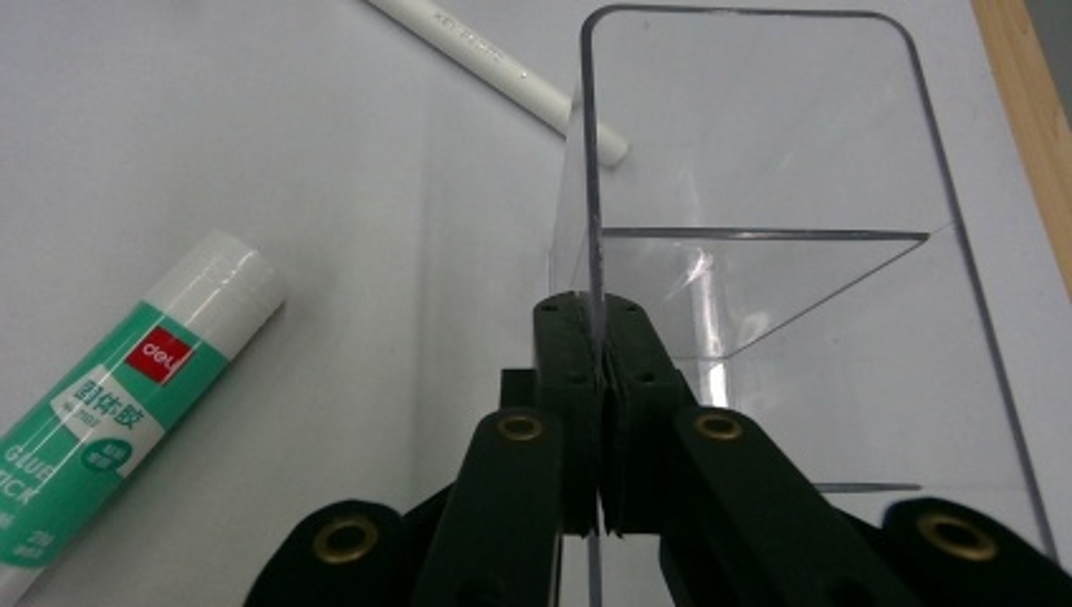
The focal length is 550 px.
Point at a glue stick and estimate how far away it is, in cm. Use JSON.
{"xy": [127, 405], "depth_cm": 12.3}
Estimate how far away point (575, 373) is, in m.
0.081
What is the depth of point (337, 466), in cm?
15.4
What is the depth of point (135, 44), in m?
0.174
